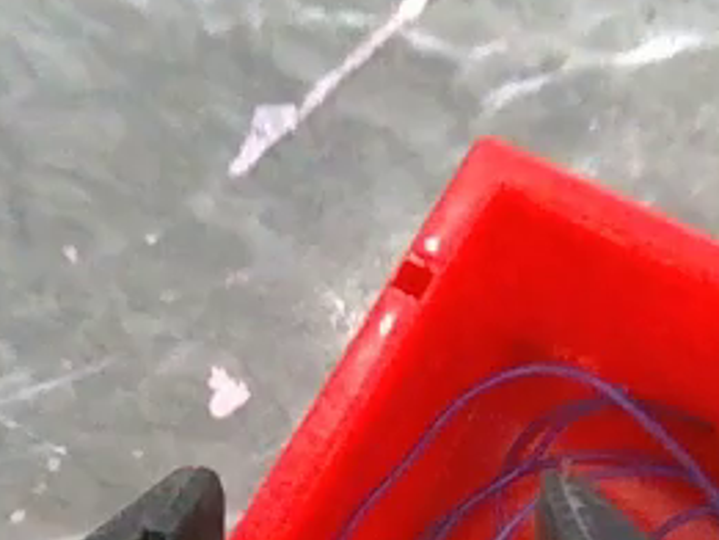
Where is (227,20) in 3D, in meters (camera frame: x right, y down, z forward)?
(-0.039, -0.074, 0.365)

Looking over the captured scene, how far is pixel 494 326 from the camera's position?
0.913 feet

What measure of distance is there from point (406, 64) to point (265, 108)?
0.139 feet

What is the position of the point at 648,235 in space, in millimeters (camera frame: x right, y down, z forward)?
(56, -7, 231)

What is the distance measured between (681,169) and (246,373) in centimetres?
13.0

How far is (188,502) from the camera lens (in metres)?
0.128

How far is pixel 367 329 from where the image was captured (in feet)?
0.763

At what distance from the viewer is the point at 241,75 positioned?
0.357m

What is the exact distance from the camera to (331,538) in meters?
0.240

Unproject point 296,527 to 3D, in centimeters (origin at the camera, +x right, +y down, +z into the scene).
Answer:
(-1.2, 4.8, 22.2)

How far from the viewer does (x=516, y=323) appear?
0.290 meters

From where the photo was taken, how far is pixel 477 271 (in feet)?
0.820

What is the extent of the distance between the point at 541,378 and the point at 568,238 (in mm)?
68

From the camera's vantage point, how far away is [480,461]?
0.293 metres

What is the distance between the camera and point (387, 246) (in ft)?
1.074

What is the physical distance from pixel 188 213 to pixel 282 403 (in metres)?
0.064

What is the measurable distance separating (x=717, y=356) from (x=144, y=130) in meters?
0.183

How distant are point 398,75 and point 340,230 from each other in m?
0.051
